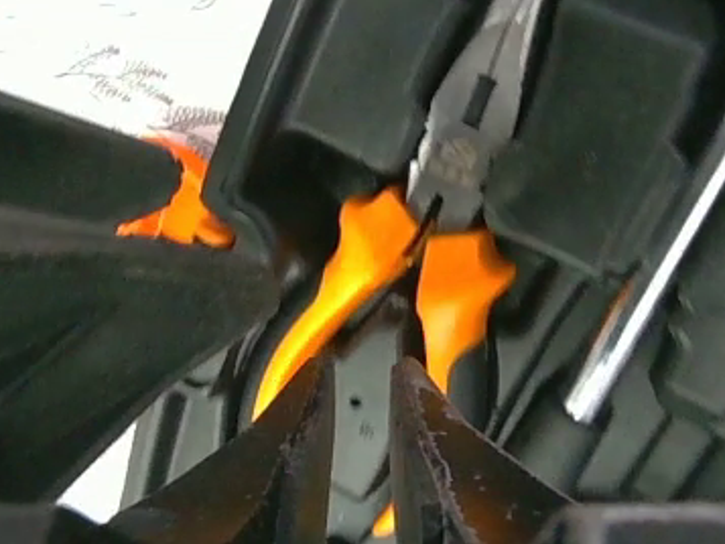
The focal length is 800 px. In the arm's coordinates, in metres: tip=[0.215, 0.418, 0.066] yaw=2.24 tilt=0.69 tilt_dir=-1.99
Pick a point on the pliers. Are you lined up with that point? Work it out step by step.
Pliers: at (427, 226)
Going straight down, the gripper lands at: (410, 327)
Offset right in the image ~ 0.003 m
Offset up in the image ~ 0.023 m
Image right, in the arm's axes = (cos(yaw), sin(yaw)) = (cos(2.24), sin(2.24)) = (-0.620, 0.784)
Image up, in the arm's axes = (-sin(yaw), cos(yaw)) = (-0.784, -0.620)
Move = offset right * image right + offset up * image up = 0.003 * (-0.620, 0.784) + 0.023 * (-0.784, -0.620) = (-0.020, -0.012) m
New position = tip + move = (0.215, 0.418) + (-0.020, -0.012) = (0.195, 0.406) m
Distance to move = sqrt((-0.020)**2 + (-0.012)**2) = 0.023 m
Lined up (within 0.02 m)? 0.023 >= 0.02, so no
